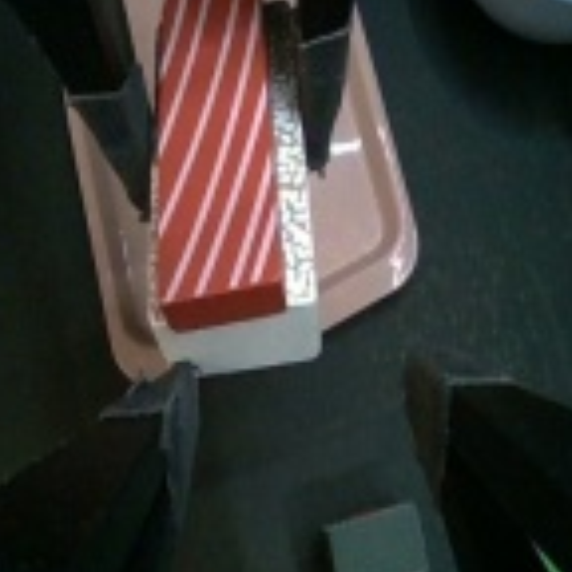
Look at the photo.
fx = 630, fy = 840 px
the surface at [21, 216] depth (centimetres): 31.8
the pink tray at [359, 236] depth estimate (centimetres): 31.3
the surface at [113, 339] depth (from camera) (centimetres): 29.4
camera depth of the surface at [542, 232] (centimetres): 31.8
